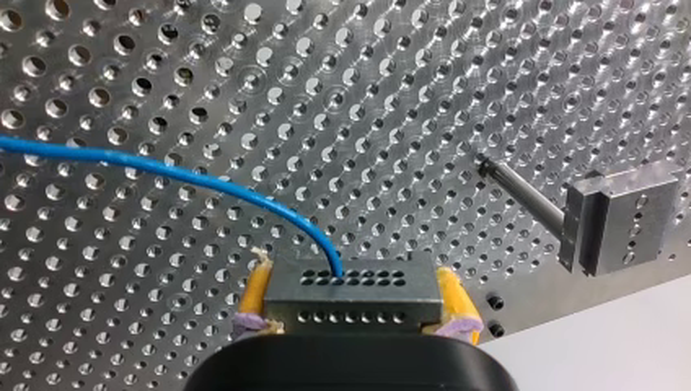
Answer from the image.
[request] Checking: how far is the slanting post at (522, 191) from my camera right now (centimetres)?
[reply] 27.5
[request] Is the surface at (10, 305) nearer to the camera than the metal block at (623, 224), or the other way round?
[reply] metal block at (623, 224)
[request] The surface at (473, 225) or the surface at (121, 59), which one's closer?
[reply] surface at (121, 59)
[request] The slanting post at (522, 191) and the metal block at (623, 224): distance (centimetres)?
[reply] 8.3
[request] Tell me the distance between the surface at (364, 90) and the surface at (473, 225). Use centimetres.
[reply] 12.6
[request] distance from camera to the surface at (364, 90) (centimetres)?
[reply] 26.1
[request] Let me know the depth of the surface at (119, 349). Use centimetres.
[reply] 30.9
